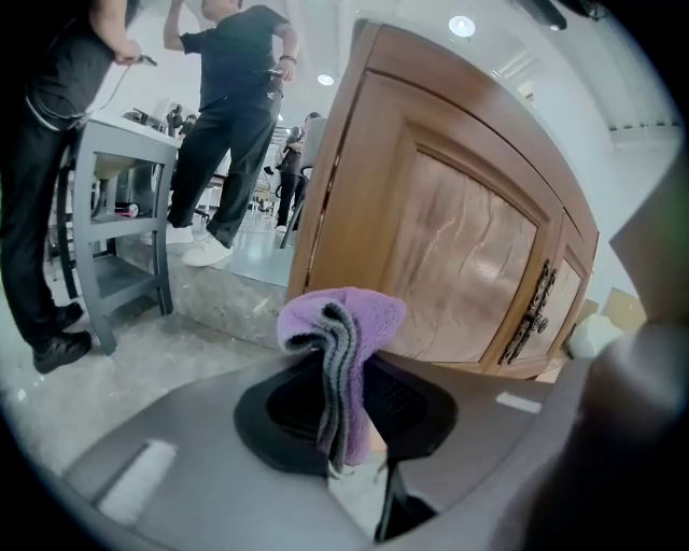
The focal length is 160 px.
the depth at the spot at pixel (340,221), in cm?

Roughly 9.9 centimeters.

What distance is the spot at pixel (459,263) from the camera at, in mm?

That's 118 millimeters.

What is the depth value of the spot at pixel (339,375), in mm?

About 83 millimeters.

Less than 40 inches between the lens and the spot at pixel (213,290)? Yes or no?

Yes.

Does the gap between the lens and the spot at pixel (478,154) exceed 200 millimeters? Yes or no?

No.

